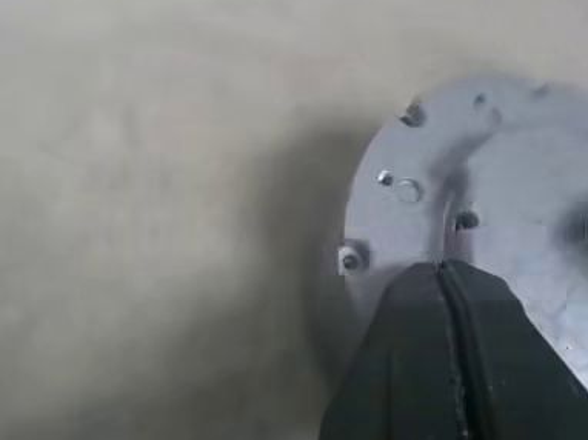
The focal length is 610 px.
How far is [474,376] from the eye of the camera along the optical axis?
65 mm

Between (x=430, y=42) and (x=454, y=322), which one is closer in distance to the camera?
(x=454, y=322)

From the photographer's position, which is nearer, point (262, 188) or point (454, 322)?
point (454, 322)

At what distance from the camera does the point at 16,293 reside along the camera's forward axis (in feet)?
0.319

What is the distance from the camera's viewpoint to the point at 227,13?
6.29 inches

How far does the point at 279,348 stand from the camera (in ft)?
0.373

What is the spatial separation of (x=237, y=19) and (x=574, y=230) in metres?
0.100

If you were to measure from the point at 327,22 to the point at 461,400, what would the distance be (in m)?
0.142

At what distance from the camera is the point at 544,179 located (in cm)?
12.0

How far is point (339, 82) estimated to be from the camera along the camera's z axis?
6.63 inches

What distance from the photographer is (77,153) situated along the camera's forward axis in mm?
116

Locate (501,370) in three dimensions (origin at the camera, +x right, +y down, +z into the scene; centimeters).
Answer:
(2.3, 1.6, 6.4)

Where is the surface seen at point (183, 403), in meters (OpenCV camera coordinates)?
(-0.017, 0.030, 0.100)

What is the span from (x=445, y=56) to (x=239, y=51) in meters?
0.088

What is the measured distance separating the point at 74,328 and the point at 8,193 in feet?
0.085

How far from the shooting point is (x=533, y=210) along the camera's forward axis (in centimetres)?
11.5

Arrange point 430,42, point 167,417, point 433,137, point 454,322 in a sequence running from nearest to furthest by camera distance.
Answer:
point 454,322 → point 167,417 → point 433,137 → point 430,42

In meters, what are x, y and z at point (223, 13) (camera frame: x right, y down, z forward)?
(-0.017, -0.053, 0.159)

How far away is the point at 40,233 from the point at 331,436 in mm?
65

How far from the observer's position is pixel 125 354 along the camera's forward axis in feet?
0.328

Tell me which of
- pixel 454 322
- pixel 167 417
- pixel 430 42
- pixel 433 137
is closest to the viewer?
pixel 454 322

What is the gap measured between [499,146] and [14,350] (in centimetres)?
9.5

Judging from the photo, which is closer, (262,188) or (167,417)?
(167,417)
